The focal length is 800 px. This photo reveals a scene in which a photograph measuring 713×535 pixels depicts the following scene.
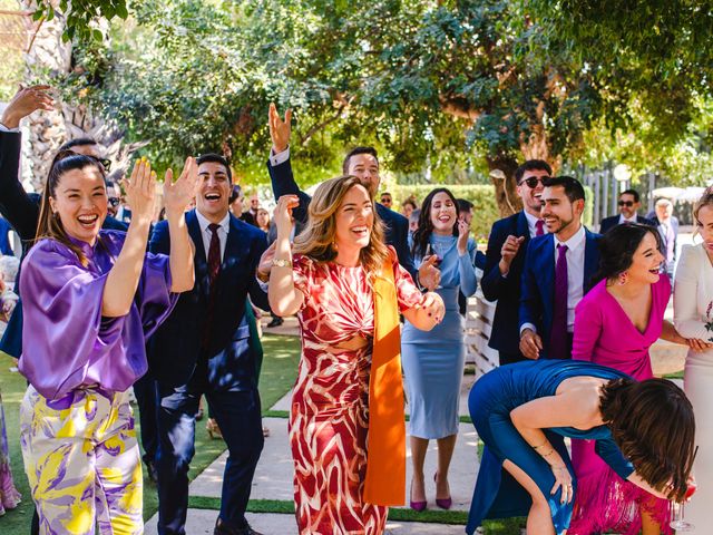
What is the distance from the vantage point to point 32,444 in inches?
124

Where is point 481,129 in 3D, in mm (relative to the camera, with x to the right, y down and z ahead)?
(1694, -1860, 10773)

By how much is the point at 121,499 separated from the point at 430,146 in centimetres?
1149

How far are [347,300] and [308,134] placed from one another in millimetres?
10393

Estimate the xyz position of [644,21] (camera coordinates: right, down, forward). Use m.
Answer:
(2.36, -2.02, 6.54)

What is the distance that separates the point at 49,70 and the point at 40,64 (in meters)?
0.29

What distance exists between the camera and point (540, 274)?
4.90 meters

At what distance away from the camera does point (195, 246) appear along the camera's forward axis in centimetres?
457

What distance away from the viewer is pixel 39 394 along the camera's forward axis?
10.4ft

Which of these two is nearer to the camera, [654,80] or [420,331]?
[420,331]

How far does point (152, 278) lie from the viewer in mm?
3408

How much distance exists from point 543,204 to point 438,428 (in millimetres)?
1660

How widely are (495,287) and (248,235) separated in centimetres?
169

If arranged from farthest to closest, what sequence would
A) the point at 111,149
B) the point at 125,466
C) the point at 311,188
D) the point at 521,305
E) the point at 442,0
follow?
the point at 311,188
the point at 111,149
the point at 442,0
the point at 521,305
the point at 125,466

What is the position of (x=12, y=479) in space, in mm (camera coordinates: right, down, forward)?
(-2482, 1532, 5754)

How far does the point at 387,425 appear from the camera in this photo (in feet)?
12.1

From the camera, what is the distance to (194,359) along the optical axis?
14.4ft

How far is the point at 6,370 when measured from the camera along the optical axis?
10.3 metres

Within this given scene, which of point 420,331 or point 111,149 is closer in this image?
point 420,331

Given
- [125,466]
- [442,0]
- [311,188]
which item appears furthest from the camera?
[311,188]

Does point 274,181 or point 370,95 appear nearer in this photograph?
point 274,181

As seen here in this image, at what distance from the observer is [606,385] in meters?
3.52

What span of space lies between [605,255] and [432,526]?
202cm
